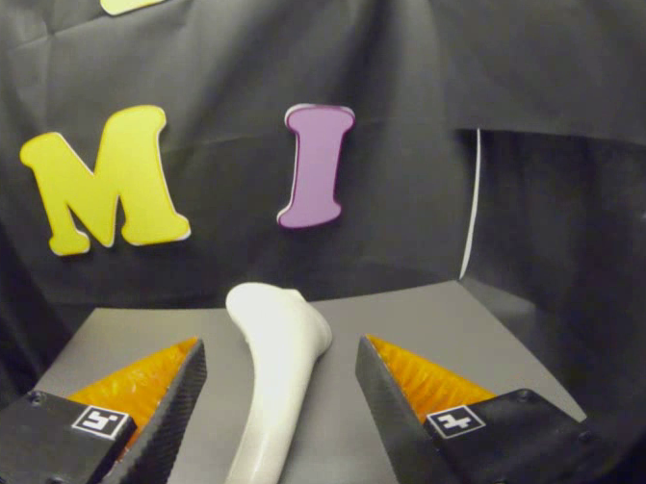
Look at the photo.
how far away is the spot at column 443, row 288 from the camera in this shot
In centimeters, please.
Maybe 42.9 cm.
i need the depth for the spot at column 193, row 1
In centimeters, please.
That's 40.3 cm.
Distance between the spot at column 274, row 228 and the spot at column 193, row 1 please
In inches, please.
Straight line: 23.5 in.
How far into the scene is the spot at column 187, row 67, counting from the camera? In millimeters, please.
Close to 458 mm.
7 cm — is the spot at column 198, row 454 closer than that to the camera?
no
